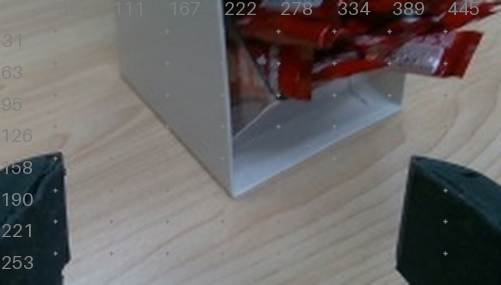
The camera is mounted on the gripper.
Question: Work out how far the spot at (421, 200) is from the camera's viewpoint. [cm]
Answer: 9.7 cm.

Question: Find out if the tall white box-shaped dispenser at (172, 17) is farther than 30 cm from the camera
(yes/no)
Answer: no

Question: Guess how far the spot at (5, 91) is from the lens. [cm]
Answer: Approximately 31.4 cm.

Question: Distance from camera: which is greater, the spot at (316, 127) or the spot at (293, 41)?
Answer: The spot at (316, 127) sits farther back.

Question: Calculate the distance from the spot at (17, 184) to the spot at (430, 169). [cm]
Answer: 7.2 cm

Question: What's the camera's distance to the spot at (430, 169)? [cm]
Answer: 9.6 cm from the camera.

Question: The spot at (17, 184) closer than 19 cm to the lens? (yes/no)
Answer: yes

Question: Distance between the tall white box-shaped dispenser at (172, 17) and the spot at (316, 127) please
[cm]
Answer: Roughly 11.7 cm.

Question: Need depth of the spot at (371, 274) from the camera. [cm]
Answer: 25.7 cm or so.

